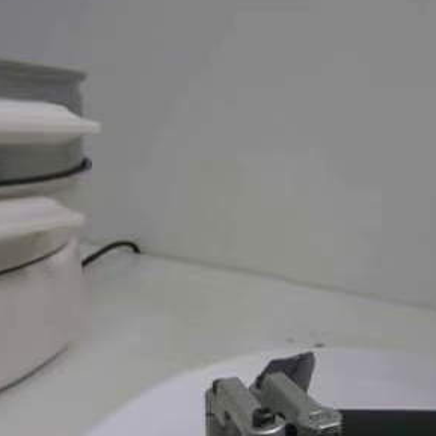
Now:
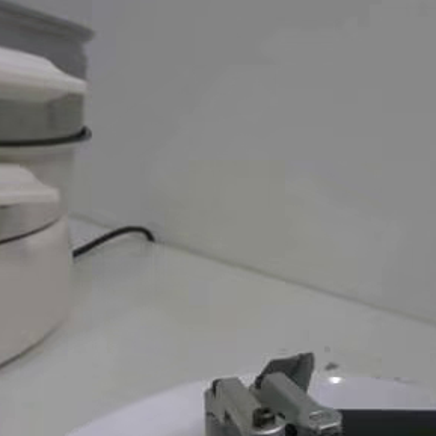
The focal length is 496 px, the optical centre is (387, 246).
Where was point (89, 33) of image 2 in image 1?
[84, 75]
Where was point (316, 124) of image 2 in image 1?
[283, 135]
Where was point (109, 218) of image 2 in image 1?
[100, 235]
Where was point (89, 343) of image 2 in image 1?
[105, 346]
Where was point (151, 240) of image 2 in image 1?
[138, 252]
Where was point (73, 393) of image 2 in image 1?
[102, 386]
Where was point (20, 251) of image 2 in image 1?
[44, 270]
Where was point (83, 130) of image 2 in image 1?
[84, 160]
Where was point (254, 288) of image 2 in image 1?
[240, 288]
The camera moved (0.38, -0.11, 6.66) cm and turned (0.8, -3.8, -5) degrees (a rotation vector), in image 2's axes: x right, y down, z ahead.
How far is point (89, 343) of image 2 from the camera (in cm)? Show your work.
Same point in image 1: (105, 346)
Lens distortion: small
With the camera's turn undone = (105, 346) rotated by (-0.8, 3.8, 5) degrees = (139, 327)
Shift in x = 139 - 89 = 50 px
Pixels from centre = 139 - 387 = -248 px
Depth = (focal length * move right - pixels from centre * move ahead) / shift = (496 * 0.38 - (-248) * 6.66) / 50 = (188.48 - (-1651.68)) / 50 = 1840.16 / 50 = 36.8 cm
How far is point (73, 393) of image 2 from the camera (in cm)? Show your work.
Same point in image 1: (102, 386)
Lens distortion: small
With the camera's turn undone = (102, 386) rotated by (-0.8, 3.8, 5) degrees = (132, 365)
Shift in x = 132 - 73 = 59 px
Pixels from centre = 132 - 387 = -255 px
Depth = (focal length * move right - pixels from centre * move ahead) / shift = (496 * 0.38 - (-255) * 6.66) / 59 = (188.48 - (-1698.3)) / 59 = 1886.78 / 59 = 32.0 cm
